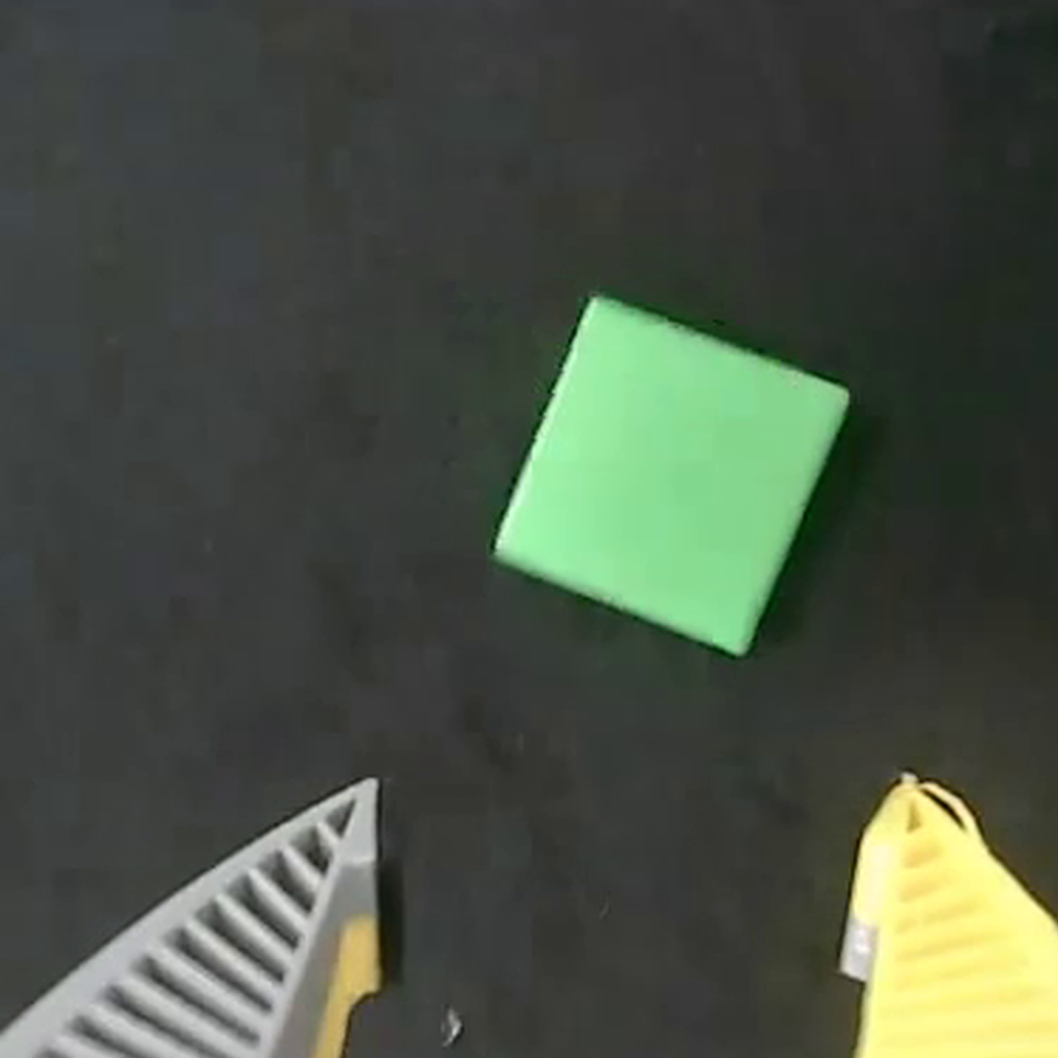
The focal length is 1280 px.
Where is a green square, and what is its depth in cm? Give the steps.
Position in the image: (677, 473)
Opposite edges: (618, 608), (723, 340)
Apparent size = √((723 − 618)² + (608 − 340)²) = 288 px
Actual size ≈ 3.5 cm
Depth = focal length × actual size / apparent size = 1280 × 3.5 / 288 = 15.6 cm
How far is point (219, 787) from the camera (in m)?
0.186
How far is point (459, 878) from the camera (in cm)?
17.9
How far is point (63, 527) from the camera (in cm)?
18.8
